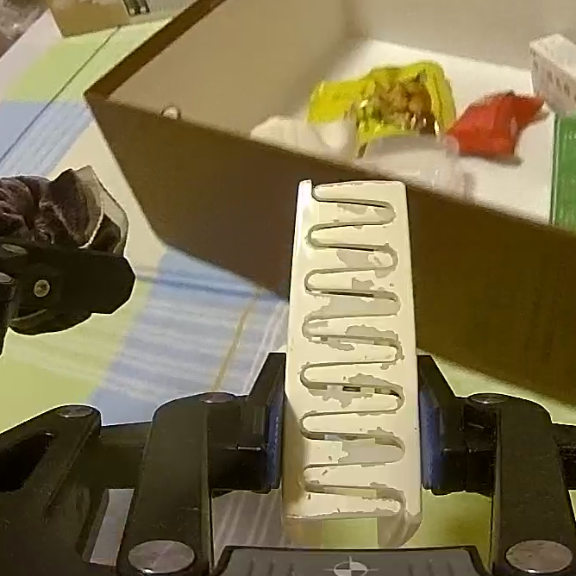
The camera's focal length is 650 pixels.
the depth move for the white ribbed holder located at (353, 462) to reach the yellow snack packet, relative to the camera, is farther
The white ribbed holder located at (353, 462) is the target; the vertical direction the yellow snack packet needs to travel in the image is down.
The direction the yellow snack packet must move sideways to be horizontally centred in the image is left.
